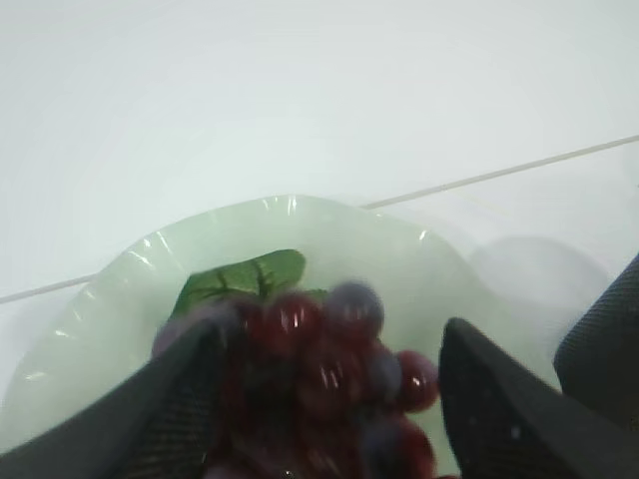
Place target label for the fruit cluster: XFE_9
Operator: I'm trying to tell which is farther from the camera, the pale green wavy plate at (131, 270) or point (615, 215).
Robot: Point (615, 215)
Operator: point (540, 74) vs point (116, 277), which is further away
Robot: Point (540, 74)
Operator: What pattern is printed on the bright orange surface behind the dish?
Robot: The surface is white and plain, not orange.
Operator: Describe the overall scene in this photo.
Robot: A pale green dish with a wavy rim sits on a white surface and holds a cluster of dark red, grape-like round fruits with a green piece behind them. Dark, blurry gripper fingers reach in from the lower left and lower right. A thin line runs across the white background behind the dish.
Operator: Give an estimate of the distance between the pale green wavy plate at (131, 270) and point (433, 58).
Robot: 27.7 cm
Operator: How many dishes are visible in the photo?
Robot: There is one dish visible.
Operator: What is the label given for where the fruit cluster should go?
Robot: The label given for the fruit cluster's place target is XFE_9.
